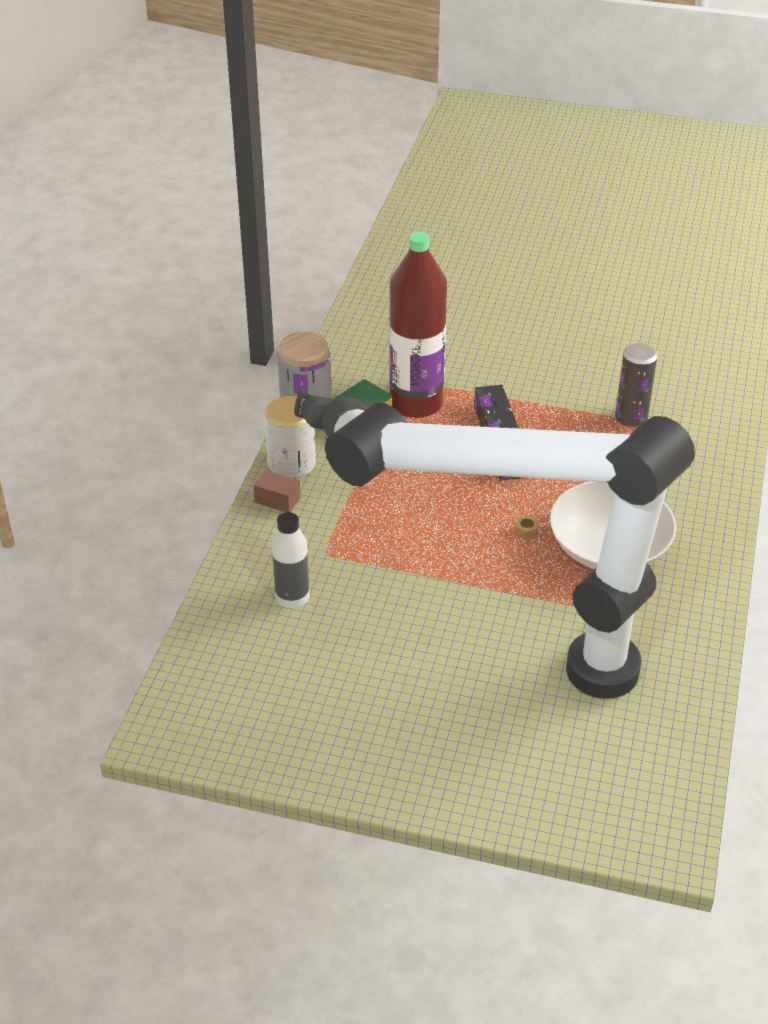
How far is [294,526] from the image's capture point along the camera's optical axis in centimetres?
200.1

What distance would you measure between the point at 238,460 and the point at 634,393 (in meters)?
1.396

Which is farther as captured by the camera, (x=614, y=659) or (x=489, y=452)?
(x=614, y=659)

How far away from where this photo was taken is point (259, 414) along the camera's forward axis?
364.3 cm

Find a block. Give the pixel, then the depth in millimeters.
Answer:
(277,491), 2217 millimeters

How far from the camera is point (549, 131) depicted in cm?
309.5

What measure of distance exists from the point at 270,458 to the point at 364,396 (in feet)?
0.666

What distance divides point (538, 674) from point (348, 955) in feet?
2.702

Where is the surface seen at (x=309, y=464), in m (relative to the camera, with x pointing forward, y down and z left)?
(2.287, -0.073, 0.114)

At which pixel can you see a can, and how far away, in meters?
[635, 384], 2.320 meters

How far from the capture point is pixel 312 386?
233.5 centimetres

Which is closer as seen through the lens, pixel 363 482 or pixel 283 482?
pixel 363 482

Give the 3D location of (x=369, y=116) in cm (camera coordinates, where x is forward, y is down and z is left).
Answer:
(475.4, -126.3, 4.6)

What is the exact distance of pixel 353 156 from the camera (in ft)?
14.982

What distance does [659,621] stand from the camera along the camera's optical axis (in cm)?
207.2

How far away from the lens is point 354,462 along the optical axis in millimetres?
1802

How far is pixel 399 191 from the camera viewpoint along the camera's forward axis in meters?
2.919

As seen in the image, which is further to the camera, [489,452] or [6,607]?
[6,607]

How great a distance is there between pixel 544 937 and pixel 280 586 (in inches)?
36.24
